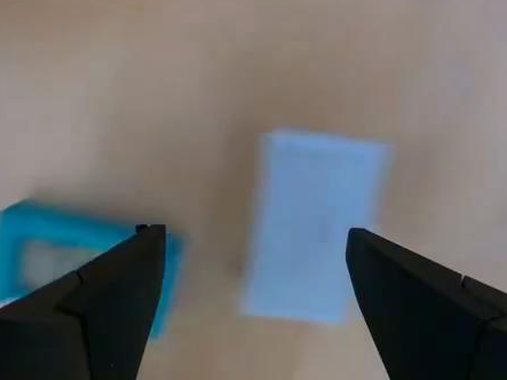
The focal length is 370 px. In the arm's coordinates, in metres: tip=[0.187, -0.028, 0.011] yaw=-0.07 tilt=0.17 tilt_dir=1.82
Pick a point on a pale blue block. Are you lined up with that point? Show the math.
Pale blue block: pixel (315, 226)
Spot straight below the gripper: (253, 218)
Offset right in the picture ≈ 0.022 m
Offset up in the picture ≈ -0.003 m
Picture right, in the arm's axes = (cos(yaw), sin(yaw)) = (cos(-0.07), sin(-0.07)) = (0.998, -0.070)
Picture up, in the arm's axes = (-sin(yaw), cos(yaw)) = (0.070, 0.998)
Move = offset right × picture right + offset up × picture up = 0.022 × (0.998, -0.070) + (-0.003) × (0.070, 0.998) = (0.022, -0.005) m
Target = tip + move = (0.187, -0.028) + (0.022, -0.005) = (0.209, -0.033) m
Length of the move = √(0.022² + (-0.005)²) = 0.023 m
Lined up (within 0.02 m)? 0.023 ≥ 0.02, so no
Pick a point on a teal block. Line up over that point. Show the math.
Teal block: pixel (40, 255)
Spot straight below the gripper: (253, 218)
Offset right in the picture ≈ -0.079 m
Offset up in the picture ≈ -0.015 m
Picture right, in the arm's axes = (cos(yaw), sin(yaw)) = (cos(-0.07), sin(-0.07)) = (0.998, -0.070)
Picture up, in the arm's axes = (-sin(yaw), cos(yaw)) = (0.070, 0.998)
Move = offset right × picture right + offset up × picture up = -0.079 × (0.998, -0.070) + (-0.015) × (0.070, 0.998) = (-0.080, -0.009) m
Target = tip + move = (0.187, -0.028) + (-0.080, -0.009) = (0.107, -0.037) m
Length of the move = √((-0.080)² + (-0.009)²) = 0.081 m
Lined up before moving (within 0.02 m)? 0.081 ≥ 0.02, so no
